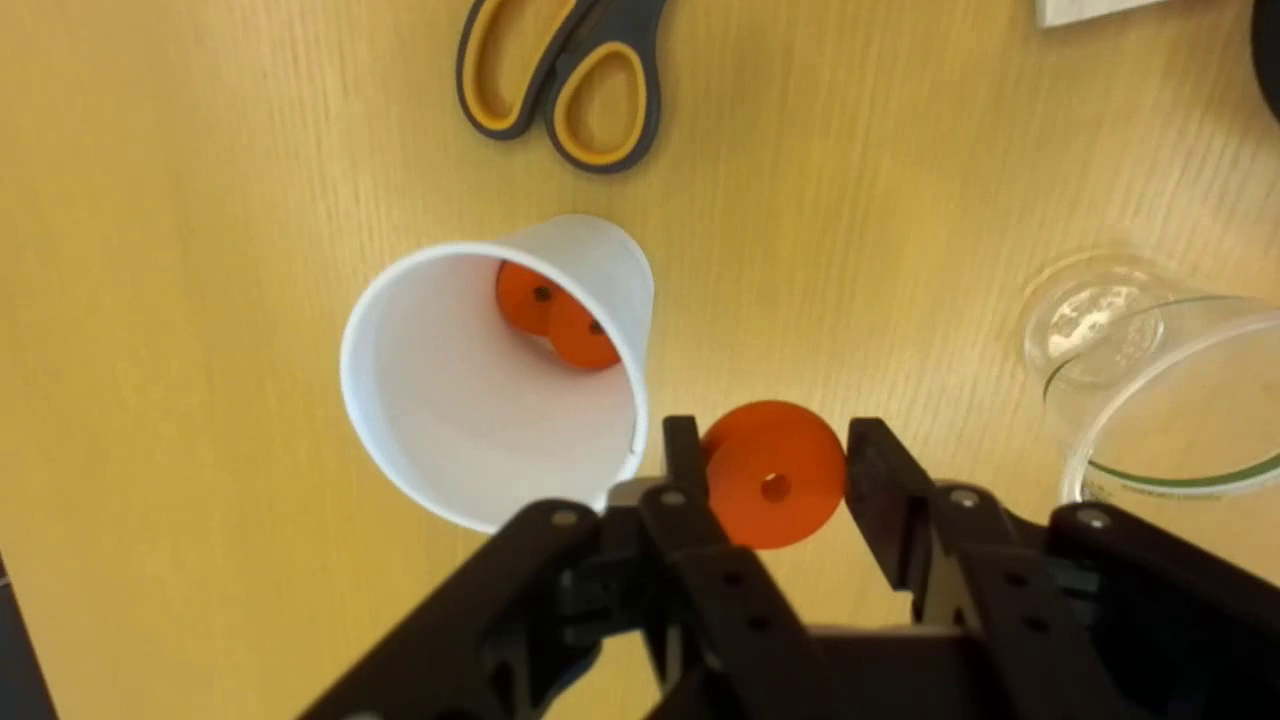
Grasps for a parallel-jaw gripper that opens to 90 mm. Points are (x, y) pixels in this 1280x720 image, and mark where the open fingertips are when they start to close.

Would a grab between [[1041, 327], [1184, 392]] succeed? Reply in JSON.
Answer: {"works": false, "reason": "slips"}

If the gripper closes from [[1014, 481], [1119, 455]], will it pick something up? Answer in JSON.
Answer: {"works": true}

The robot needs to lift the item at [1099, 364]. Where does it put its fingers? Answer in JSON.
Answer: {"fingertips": [[985, 412], [1144, 436]]}

